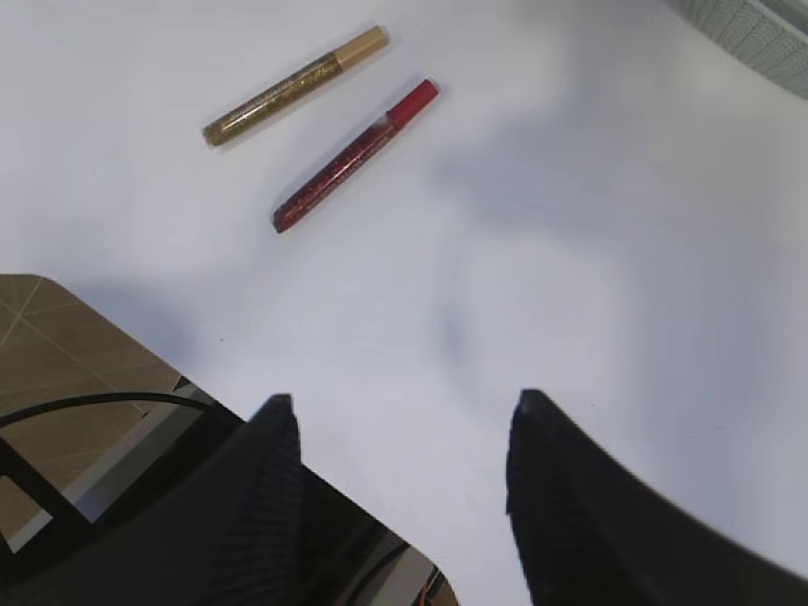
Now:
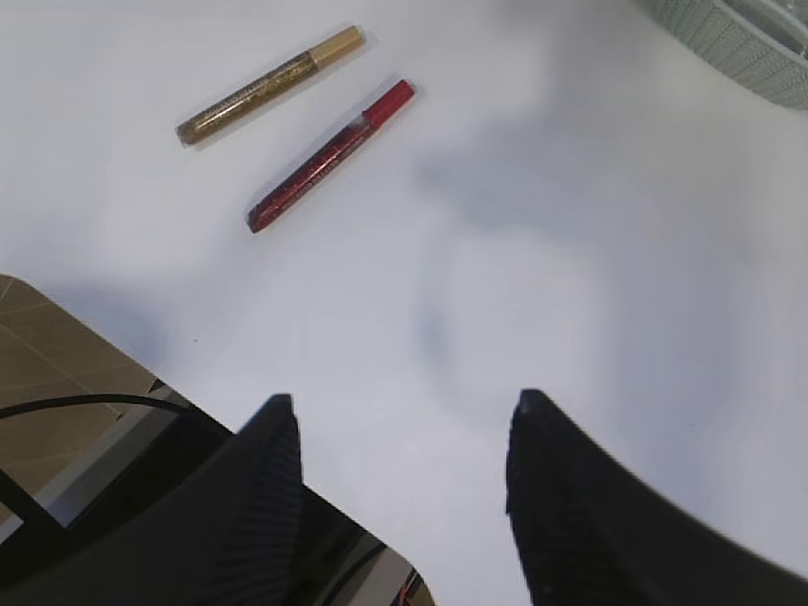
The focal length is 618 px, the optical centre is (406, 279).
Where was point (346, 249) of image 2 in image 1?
[370, 248]
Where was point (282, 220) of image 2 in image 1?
[306, 220]
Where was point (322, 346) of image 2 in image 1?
[346, 345]
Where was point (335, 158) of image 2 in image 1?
[359, 158]
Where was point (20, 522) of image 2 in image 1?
[49, 517]
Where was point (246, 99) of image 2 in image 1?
[271, 100]
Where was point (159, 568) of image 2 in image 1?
on the gripper
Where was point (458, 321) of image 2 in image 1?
[482, 321]
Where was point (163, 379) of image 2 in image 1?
[187, 376]
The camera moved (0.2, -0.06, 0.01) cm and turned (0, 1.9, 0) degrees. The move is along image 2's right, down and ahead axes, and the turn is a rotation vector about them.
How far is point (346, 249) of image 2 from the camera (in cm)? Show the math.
Match in image 1: (370, 248)
Lens distortion: small
Without the rotation = (370, 248) rotated by (0, -1.9, 0) degrees = (349, 248)
Disparity in x = 349 − 346 = 3 px, too small to triangulate
Depth by eye ≈ 38.2 cm
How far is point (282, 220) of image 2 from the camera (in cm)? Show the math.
Match in image 1: (306, 220)
Lens distortion: small
Without the rotation = (306, 220) rotated by (0, -1.9, 0) degrees = (285, 220)
Disparity in x = 285 − 282 = 3 px, too small to triangulate
Depth by eye ≈ 38.8 cm
